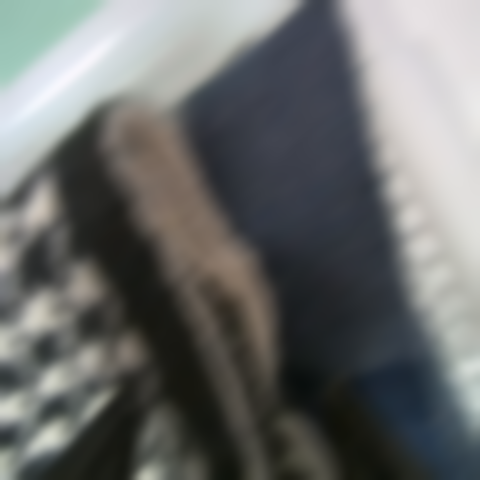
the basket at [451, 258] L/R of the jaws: Right
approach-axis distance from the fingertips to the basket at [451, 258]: 8 millimeters
